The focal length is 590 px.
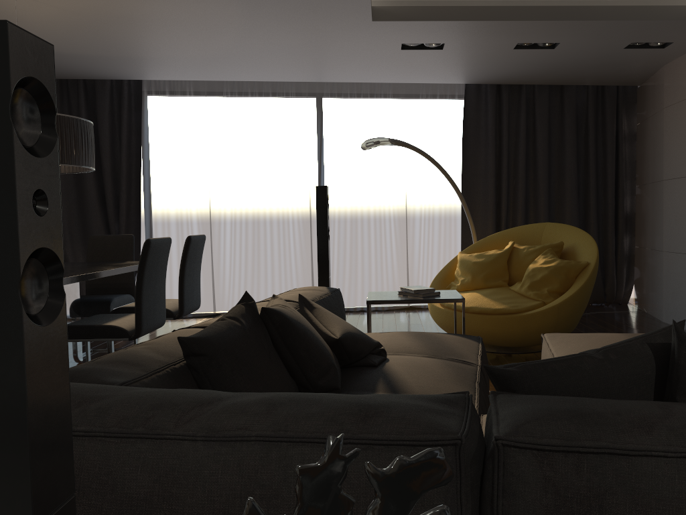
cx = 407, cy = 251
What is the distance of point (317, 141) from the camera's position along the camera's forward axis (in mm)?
6648

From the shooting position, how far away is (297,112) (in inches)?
261

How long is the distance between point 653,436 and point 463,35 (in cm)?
422

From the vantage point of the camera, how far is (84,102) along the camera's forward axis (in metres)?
6.08

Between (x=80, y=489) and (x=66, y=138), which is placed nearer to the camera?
(x=80, y=489)

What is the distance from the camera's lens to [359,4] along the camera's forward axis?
3.97m

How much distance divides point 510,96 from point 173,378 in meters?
5.73

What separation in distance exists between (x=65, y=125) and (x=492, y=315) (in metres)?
3.11

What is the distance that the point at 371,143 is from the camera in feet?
16.6

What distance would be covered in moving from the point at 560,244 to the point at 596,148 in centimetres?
231

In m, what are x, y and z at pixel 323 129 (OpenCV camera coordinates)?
(-0.95, -1.37, 6.65)

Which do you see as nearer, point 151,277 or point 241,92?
point 151,277

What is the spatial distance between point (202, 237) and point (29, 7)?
1872mm

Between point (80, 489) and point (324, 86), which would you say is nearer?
point (80, 489)

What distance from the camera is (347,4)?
3.97 meters

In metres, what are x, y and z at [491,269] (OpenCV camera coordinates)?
(0.71, 0.15, 4.99)

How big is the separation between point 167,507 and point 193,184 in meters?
5.92

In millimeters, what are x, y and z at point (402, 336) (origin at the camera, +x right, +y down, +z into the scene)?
(-26, 437, 3043)

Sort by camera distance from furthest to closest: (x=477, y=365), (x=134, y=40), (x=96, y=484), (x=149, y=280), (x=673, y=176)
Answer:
1. (x=673, y=176)
2. (x=134, y=40)
3. (x=149, y=280)
4. (x=477, y=365)
5. (x=96, y=484)

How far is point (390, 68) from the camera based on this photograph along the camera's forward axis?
566 centimetres

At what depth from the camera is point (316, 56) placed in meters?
5.21

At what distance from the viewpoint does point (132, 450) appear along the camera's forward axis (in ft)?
3.49

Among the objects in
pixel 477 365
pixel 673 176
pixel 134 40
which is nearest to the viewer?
pixel 477 365
